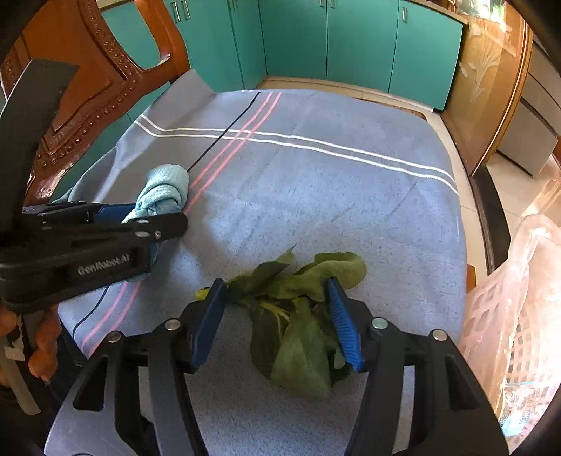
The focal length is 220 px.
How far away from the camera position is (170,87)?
0.859ft

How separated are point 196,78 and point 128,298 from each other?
337mm

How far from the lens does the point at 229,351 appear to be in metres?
0.110

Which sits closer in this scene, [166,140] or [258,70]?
[166,140]

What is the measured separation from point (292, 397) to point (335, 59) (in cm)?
154.4

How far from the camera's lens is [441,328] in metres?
0.096

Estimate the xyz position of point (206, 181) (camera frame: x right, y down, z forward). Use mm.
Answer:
(-67, -43, 190)

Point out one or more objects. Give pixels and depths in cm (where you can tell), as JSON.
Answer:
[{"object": "tablecloth", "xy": [315, 196], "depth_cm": 16.5}, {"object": "bag liner", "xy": [508, 316]}]

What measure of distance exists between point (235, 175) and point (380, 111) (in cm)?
19.6

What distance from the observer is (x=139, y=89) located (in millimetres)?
215

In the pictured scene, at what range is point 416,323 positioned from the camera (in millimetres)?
103

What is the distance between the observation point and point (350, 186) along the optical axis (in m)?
0.166

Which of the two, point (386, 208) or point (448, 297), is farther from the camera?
point (386, 208)

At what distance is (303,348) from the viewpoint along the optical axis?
91 mm

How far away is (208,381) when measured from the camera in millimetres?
100

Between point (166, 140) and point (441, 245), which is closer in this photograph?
point (441, 245)

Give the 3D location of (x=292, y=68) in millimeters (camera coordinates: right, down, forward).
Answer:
(96, -1089, 1188)

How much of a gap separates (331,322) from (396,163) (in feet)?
0.511
